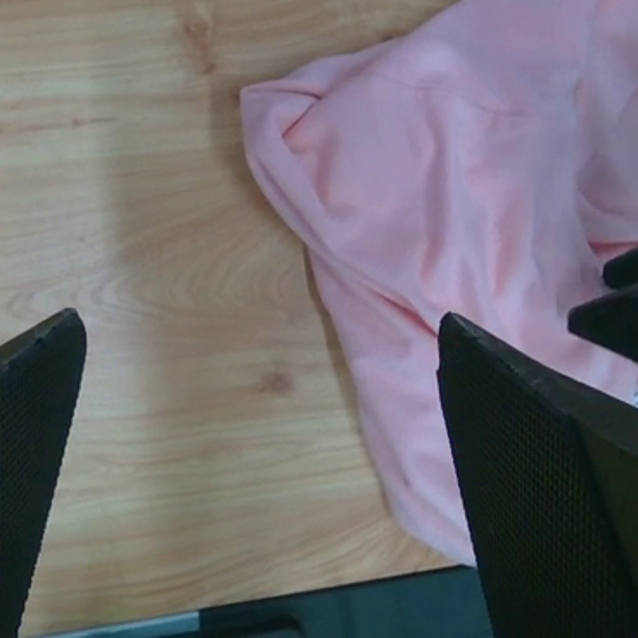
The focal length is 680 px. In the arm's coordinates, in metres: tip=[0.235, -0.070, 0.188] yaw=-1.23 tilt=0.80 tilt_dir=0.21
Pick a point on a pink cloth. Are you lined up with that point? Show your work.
Pink cloth: at (462, 166)
Where the gripper would land if it went straight down: (213, 258)
Error right in the picture ~ 0.114 m
Error up in the picture ~ 0.044 m
Picture right, in the arm's axes = (cos(yaw), sin(yaw)) = (cos(-1.23), sin(-1.23)) = (0.334, -0.942)
Picture up, in the arm's axes = (-sin(yaw), cos(yaw)) = (0.942, 0.334)
Move = error right * picture right + error up * picture up = 0.114 * (0.334, -0.942) + 0.044 * (0.942, 0.334) = (0.080, -0.093) m
Target = tip + move = (0.235, -0.070) + (0.080, -0.093) = (0.315, -0.163) m
Distance to move = sqrt(0.080**2 + (-0.093)**2) = 0.123 m
Lined up (within 0.02 m)? 0.123 >= 0.02, so no
